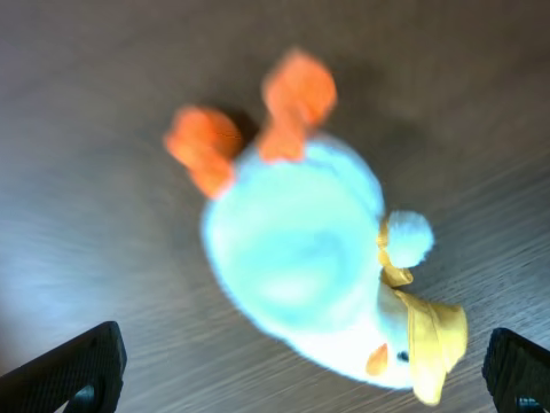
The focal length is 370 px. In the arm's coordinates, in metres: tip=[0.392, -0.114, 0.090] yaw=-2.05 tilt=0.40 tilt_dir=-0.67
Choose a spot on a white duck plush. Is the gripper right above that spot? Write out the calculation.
White duck plush: at (309, 251)
Where the gripper would land: (301, 294)
Offset right in the image ≈ 0.002 m
Offset up in the image ≈ 0.017 m
Image right, in the arm's axes = (cos(yaw), sin(yaw)) = (cos(-2.05), sin(-2.05)) = (-0.461, -0.887)
Image up, in the arm's axes = (-sin(yaw), cos(yaw)) = (0.887, -0.461)
Move = offset right × image right + offset up × image up = 0.002 × (-0.461, -0.887) + 0.017 × (0.887, -0.461) = (0.014, -0.010) m
Target = tip + move = (0.392, -0.114) + (0.014, -0.010) = (0.406, -0.124) m
Distance to move = √(0.014² + (-0.010)²) = 0.017 m
Lined up (within 0.02 m)? 0.017 < 0.02, so yes
